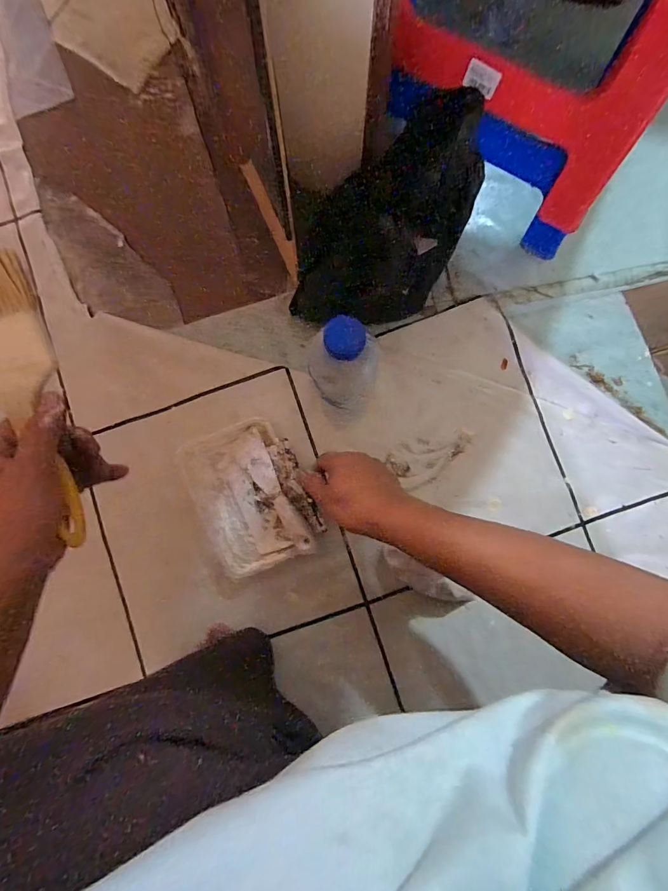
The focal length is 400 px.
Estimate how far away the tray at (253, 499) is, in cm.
48.3
